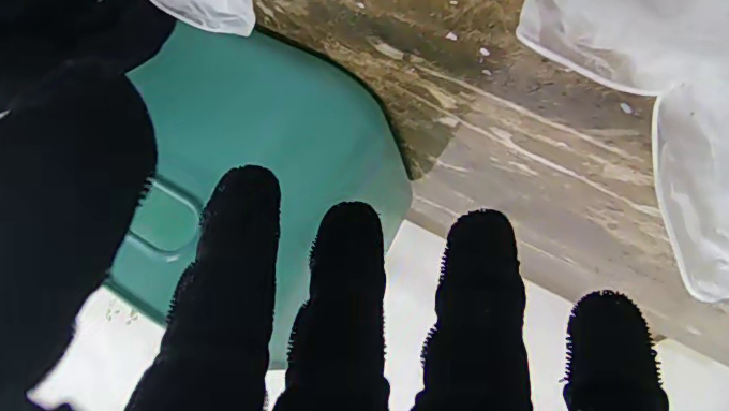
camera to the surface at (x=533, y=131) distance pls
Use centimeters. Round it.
Its depth is about 25 centimeters.

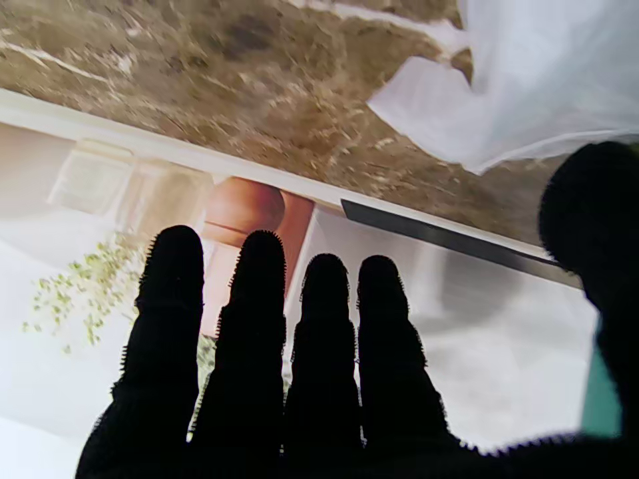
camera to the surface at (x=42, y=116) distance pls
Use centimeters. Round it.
Its depth is about 38 centimeters.

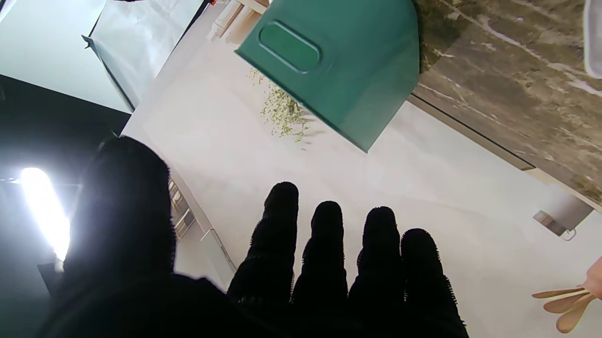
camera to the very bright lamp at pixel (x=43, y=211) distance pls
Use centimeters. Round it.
Its depth is about 205 centimeters.

